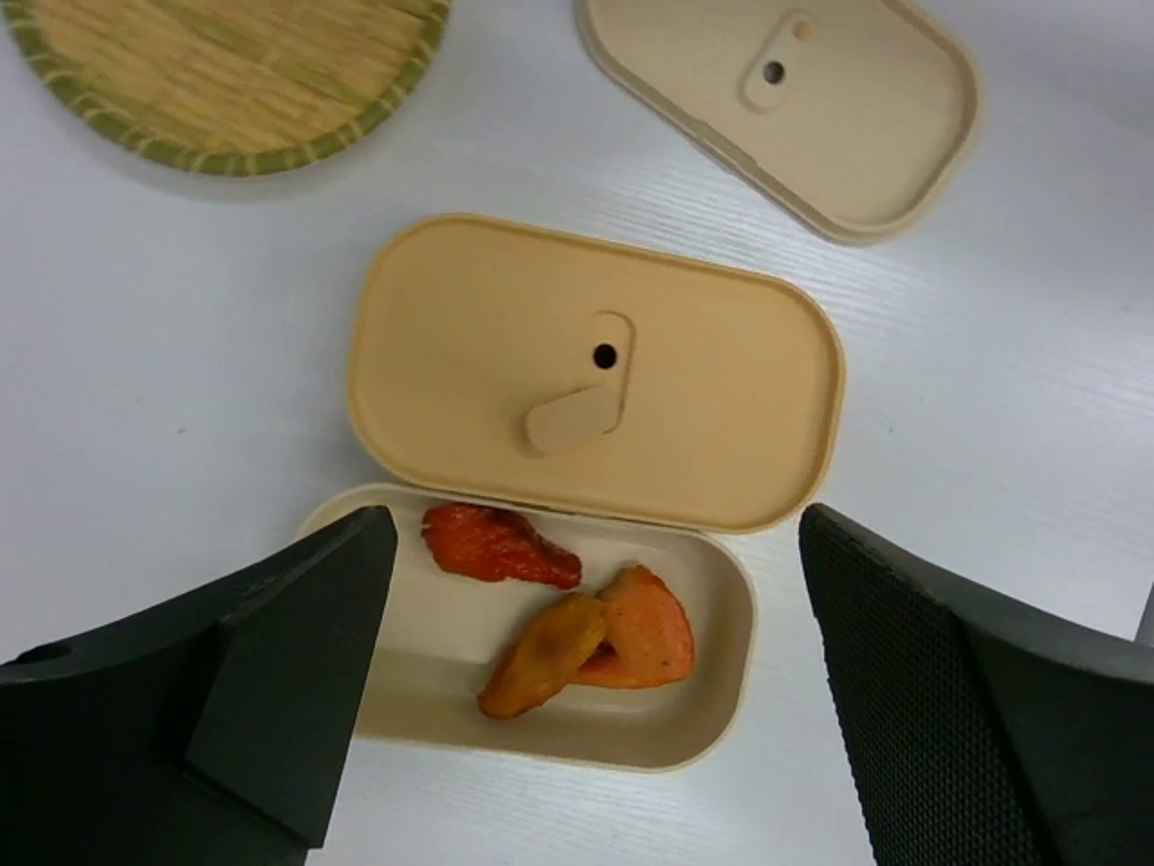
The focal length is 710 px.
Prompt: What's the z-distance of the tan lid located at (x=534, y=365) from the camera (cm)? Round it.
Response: Roughly 27 cm.

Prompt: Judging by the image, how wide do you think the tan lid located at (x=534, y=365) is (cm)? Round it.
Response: Roughly 10 cm.

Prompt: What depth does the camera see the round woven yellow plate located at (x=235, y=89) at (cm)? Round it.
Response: Roughly 29 cm.

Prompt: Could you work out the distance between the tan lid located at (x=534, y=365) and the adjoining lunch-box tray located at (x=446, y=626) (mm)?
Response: Roughly 128 mm.

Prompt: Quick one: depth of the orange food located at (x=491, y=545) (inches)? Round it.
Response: Roughly 11 in.

